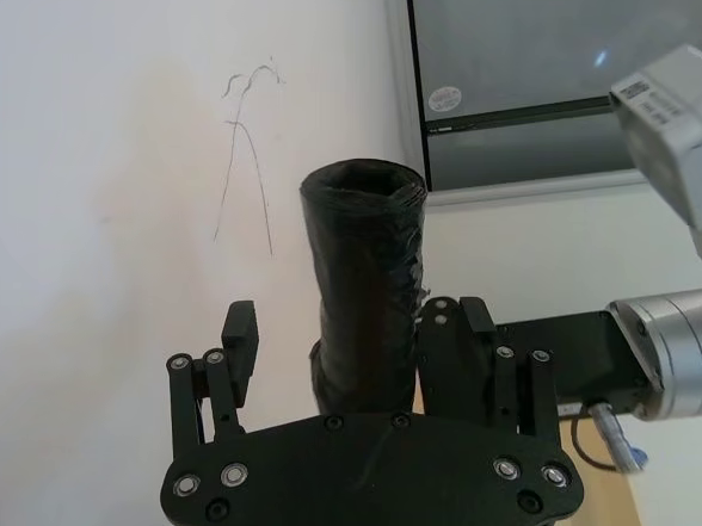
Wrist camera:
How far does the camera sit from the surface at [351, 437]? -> 0.121 m
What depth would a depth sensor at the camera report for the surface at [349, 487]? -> 0.108 m
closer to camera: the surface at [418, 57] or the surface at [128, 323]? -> the surface at [128, 323]
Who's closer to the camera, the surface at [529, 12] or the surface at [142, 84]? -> the surface at [142, 84]
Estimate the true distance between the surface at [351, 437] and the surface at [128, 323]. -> 0.143 m
